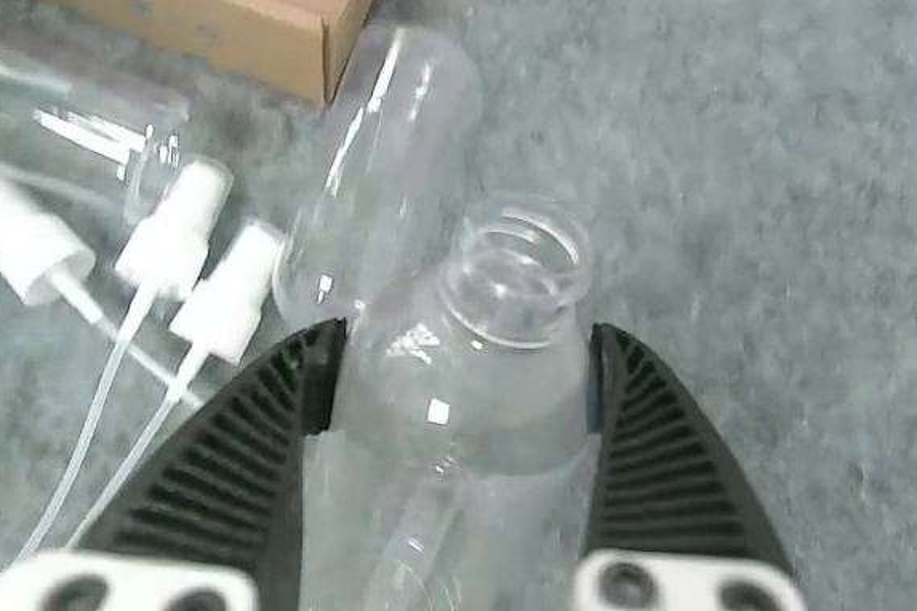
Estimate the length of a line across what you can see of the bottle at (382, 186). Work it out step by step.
Actual size: about 4.8 cm
Edge pixels: (322, 167), (453, 210)
Apparent size = sqrt((453 - 322)^2 + (210 - 167)^2) = 138 px
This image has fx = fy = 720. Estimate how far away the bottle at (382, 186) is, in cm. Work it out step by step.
Depth = focal length * actual size / apparent size = 720 * 4.8 / 138 = 25.0 cm
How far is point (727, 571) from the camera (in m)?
0.075
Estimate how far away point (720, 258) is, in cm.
25.8
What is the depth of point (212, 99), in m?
0.252
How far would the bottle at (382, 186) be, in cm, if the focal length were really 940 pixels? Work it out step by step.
Depth = focal length * actual size / apparent size = 940 * 4.8 / 138 = 32.7 cm
